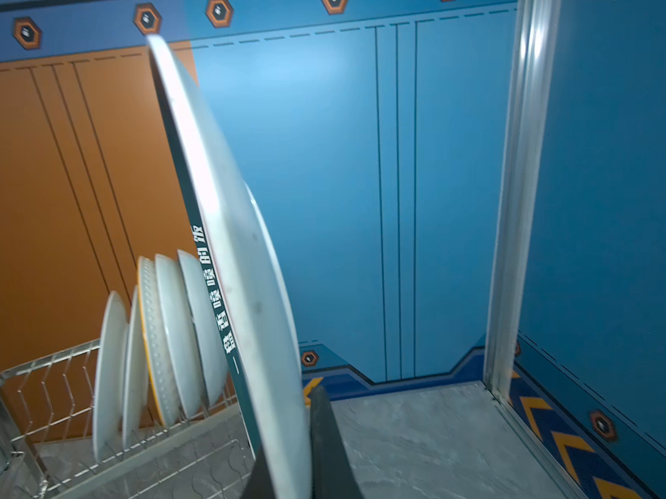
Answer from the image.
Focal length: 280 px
Tell me the distance from the camera to the spot at pixel (448, 190). (Unit: cm)

It's about 60.5 centimetres away.

Along the viewing direction, how far away is the spot at pixel (300, 161)? (Unit: cm)

Its depth is about 54.0 centimetres.

Is the spot at pixel (58, 218) nearer to the camera than the spot at pixel (190, 336), or the other way round?

Looks like the spot at pixel (190, 336).

How much distance separates the camera from the spot at pixel (31, 155)? (Unit: cm)

I'd estimate 46.2 centimetres.

